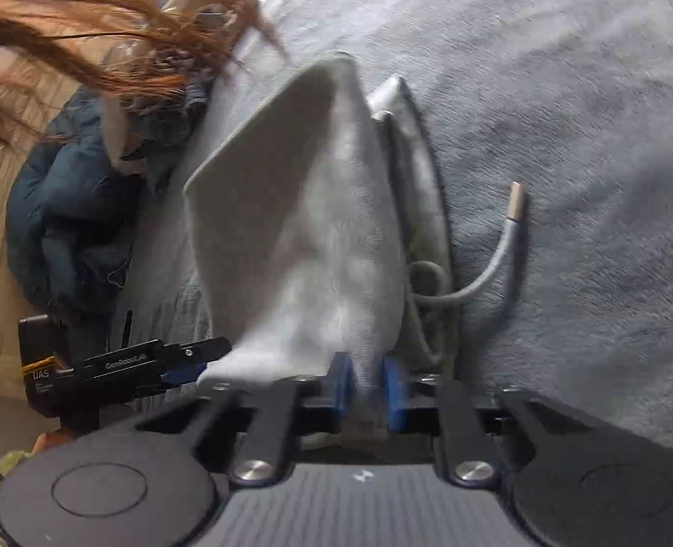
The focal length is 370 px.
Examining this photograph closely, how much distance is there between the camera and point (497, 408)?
8.0cm

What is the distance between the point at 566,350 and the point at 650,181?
3.54 inches

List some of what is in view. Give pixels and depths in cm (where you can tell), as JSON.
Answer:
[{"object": "garment", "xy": [307, 213]}, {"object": "grey drawstring", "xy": [493, 264], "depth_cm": 17.6}]

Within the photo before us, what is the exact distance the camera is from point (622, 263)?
0.424ft

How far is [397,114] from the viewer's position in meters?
0.239

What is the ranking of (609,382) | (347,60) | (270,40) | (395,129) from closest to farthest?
1. (609,382)
2. (347,60)
3. (395,129)
4. (270,40)

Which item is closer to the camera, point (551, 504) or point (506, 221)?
point (551, 504)

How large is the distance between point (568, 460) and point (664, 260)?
12.1 centimetres

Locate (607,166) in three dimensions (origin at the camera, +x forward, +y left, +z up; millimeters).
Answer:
(141, -128, 54)

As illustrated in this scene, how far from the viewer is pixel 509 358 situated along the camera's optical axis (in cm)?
16.2

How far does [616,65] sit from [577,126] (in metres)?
0.050

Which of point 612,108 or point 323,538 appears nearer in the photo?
point 323,538

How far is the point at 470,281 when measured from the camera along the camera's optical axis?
188 millimetres

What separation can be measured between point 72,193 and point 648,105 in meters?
1.236

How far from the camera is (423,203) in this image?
21.2cm

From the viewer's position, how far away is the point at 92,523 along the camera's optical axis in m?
0.040

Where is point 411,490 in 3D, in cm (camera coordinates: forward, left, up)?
(5.4, -1.2, -3.6)

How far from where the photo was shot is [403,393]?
93mm
